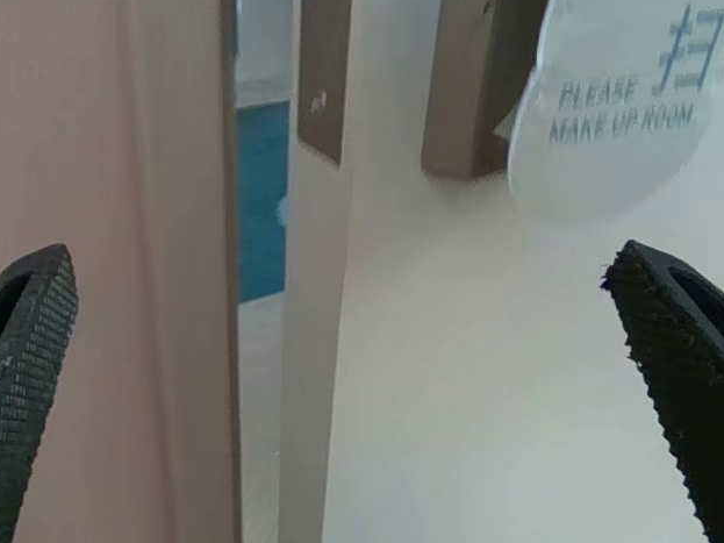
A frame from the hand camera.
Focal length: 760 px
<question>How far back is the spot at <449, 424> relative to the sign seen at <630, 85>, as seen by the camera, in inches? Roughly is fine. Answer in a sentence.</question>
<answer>The difference in camera distance, the spot at <449, 424> minus the sign seen at <630, 85>, is 6 inches.</answer>
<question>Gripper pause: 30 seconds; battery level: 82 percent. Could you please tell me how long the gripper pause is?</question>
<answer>30 seconds</answer>
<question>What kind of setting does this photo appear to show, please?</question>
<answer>It appears to show a doorway with a pale door standing slightly open, possibly in a hotel.</answer>
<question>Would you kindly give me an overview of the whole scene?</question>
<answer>A pale door stands slightly ajar next to a pinkish-beige frame or wall, with a blue area visible through the gap. A brownish metallic fitting and a whitish hanging tag with printed words are at the top of the door. Two black gripper fingers reach in from the left and right edges.</answer>
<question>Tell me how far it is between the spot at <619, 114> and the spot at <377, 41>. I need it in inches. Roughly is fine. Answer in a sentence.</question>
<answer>The estimated distance from the spot at <377, 41> to the spot at <619, 114> is 3 inches.</answer>
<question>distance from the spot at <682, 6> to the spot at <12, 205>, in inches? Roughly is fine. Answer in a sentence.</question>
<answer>The Euclidean distance from the spot at <682, 6> to the spot at <12, 205> measures 10 inches.</answer>
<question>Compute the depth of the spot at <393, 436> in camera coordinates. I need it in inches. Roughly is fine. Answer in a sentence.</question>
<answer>The depth of the spot at <393, 436> is 14 inches.</answer>
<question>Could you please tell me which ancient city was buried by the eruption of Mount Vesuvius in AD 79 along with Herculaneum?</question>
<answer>Pompeii</answer>
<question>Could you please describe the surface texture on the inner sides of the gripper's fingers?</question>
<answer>The inner sides of the black fingers have a ridged, bumpy texture.</answer>
